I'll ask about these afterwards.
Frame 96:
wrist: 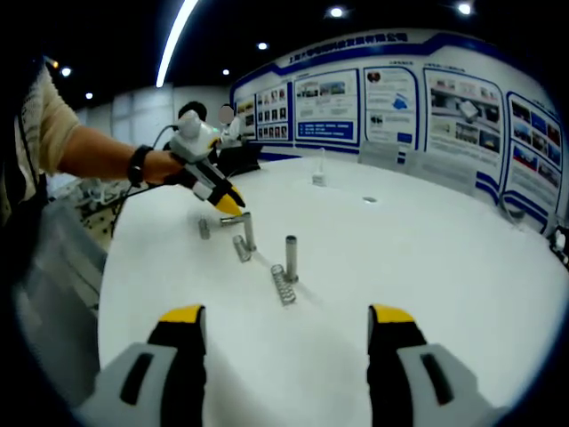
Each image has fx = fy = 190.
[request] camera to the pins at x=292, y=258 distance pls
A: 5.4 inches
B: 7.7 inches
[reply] B
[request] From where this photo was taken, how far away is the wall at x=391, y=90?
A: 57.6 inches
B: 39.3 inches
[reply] A
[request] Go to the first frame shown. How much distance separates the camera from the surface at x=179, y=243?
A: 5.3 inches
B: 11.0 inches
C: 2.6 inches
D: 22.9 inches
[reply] B
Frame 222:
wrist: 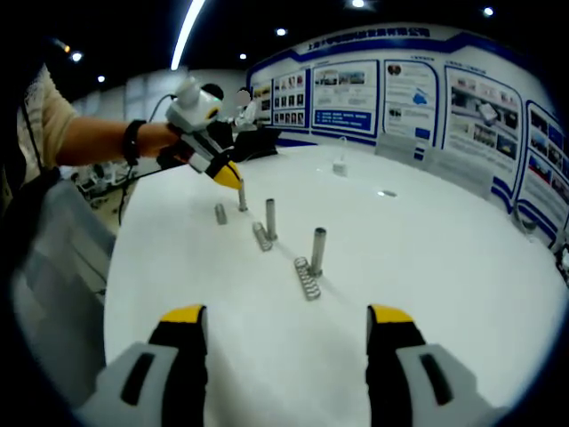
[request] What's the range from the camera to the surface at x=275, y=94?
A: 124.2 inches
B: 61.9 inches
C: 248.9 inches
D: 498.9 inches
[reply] A
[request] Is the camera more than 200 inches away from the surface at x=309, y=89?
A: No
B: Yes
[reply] A
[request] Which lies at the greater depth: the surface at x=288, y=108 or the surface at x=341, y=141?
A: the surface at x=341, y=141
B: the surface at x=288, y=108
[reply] B
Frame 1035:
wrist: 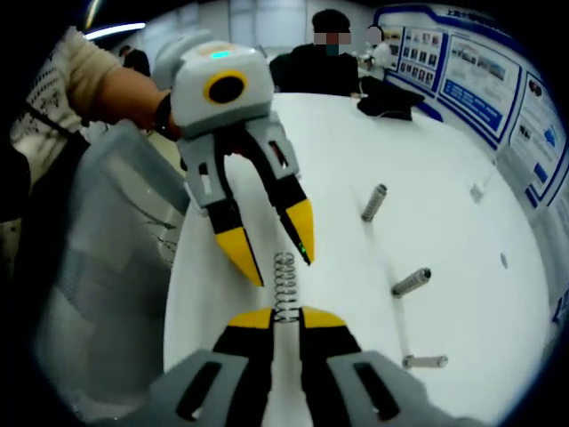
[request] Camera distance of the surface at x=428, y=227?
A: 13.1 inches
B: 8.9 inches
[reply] B
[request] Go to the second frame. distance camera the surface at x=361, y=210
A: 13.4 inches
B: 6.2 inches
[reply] A
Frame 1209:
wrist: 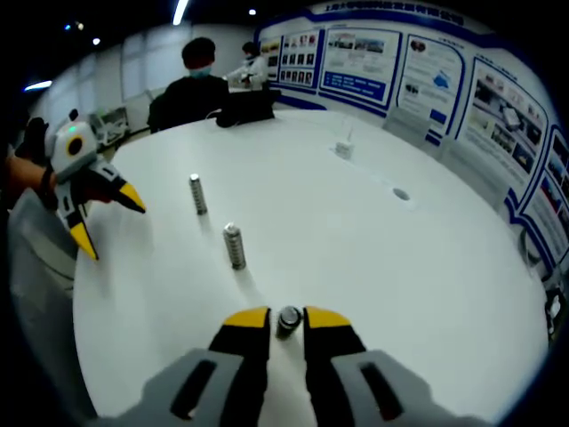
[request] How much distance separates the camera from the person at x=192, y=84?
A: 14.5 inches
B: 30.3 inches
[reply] B
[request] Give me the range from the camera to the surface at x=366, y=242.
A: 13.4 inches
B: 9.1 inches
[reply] B
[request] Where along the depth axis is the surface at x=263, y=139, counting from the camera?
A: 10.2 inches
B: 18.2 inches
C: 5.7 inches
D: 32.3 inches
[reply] B
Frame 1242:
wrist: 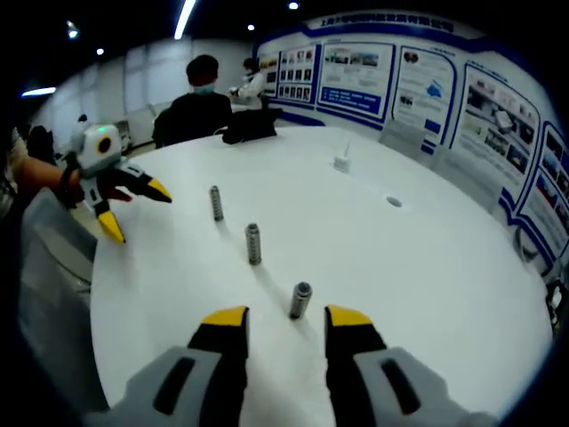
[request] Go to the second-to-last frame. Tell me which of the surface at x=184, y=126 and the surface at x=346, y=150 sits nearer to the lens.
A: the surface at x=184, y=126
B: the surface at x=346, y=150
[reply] B
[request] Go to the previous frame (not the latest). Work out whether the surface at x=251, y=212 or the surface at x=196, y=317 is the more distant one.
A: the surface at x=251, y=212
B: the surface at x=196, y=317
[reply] A
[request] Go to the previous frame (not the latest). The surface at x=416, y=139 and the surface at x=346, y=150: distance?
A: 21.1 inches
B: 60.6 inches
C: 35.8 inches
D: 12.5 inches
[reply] B
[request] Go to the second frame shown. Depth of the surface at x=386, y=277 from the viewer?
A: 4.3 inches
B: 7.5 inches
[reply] B
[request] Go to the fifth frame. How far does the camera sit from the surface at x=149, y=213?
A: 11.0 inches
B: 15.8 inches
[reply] A
